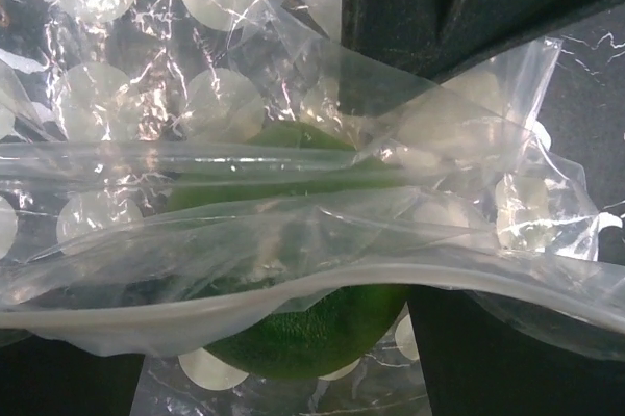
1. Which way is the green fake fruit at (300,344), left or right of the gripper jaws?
right
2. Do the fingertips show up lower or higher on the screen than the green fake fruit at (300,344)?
higher
